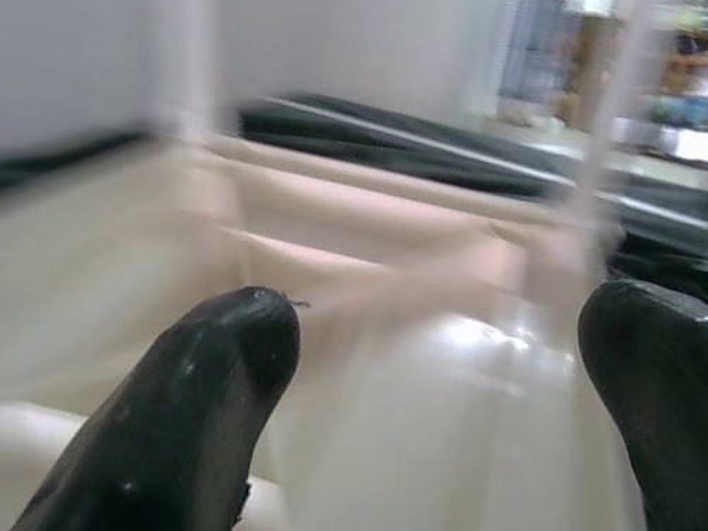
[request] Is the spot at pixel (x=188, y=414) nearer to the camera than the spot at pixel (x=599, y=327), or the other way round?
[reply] the spot at pixel (x=188, y=414)
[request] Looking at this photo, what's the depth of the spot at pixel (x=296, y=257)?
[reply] ~15.1 inches
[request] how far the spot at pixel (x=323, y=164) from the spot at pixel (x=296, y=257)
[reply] ~2.7 inches
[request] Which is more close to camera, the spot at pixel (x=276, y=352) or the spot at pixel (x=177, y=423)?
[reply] the spot at pixel (x=177, y=423)
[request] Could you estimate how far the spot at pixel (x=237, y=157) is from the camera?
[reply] ~16.1 inches
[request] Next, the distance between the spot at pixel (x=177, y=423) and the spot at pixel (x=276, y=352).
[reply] ~1.2 inches
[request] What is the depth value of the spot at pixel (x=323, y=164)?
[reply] ~15.9 inches
